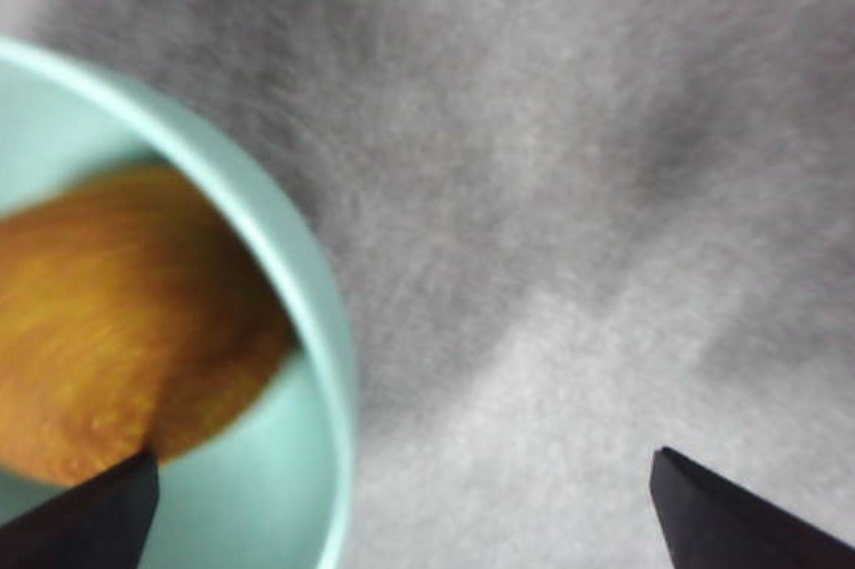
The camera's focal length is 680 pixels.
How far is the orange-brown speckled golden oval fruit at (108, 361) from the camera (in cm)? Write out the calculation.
Actual size ≈ 4.5 cm
Edge pixels: (40, 204), (146, 446)
Apparent size = √((146 - 40)² + (446 - 204)²) = 264 px
Distance = focal length · actual size / apparent size = 680 · 4.5 / 264 = 11.6 cm
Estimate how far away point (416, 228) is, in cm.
14.1
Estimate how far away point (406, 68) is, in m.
0.130
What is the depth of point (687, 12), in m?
0.119
